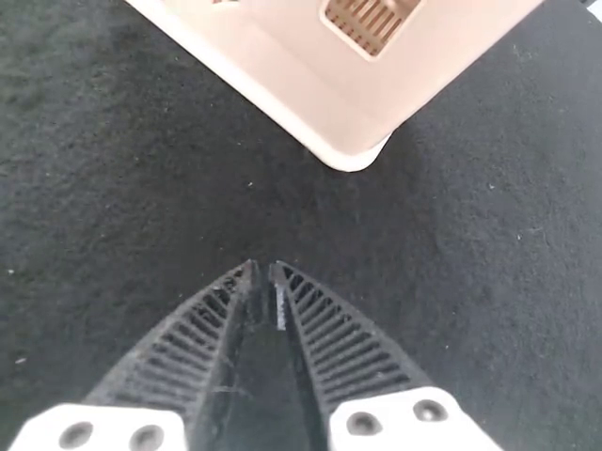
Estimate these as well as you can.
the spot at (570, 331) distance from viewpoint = 20.5 cm
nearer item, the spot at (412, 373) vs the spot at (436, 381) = The spot at (412, 373)
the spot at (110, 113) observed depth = 16.4 cm
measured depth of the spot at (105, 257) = 14.6 cm
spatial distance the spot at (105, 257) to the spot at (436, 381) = 13.5 cm
